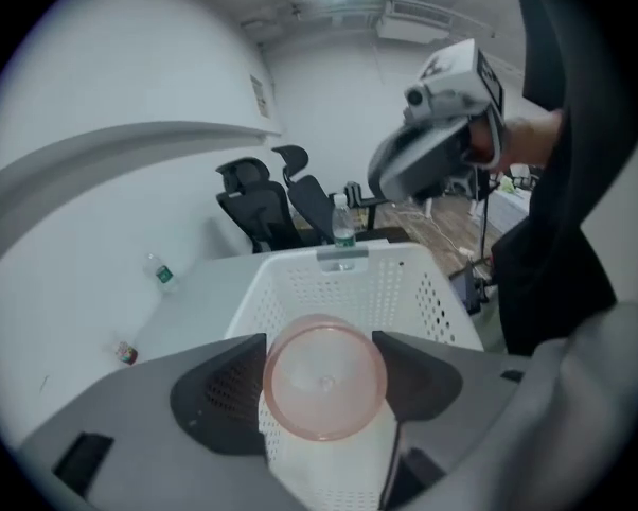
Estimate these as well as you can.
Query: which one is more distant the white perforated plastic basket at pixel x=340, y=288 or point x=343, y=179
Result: point x=343, y=179
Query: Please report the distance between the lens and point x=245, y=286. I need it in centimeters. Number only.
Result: 55.1
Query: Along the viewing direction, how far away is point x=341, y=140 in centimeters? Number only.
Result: 229.6
